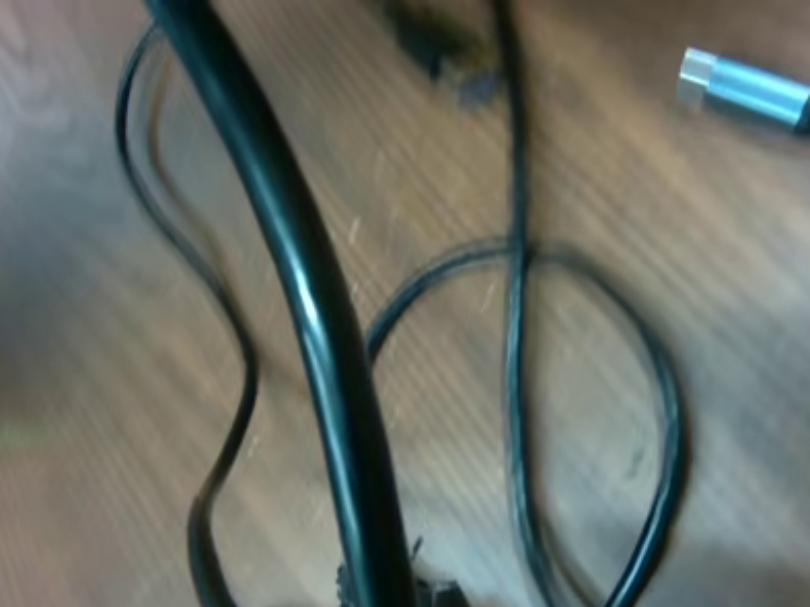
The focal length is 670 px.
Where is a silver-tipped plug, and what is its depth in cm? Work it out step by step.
Pixel: (724, 85)
Edge pixels: (739, 118), (753, 69)
Span in pixels = √((753 − 739)² + (118 − 69)²) = 51 px
Physical span ≈ 1.1 cm
Depth = focal length × physical span / span in pixels = 670 × 1.1 / 51 = 14.5 cm
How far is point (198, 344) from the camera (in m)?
0.248
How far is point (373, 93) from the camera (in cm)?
21.0
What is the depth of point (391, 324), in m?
0.199
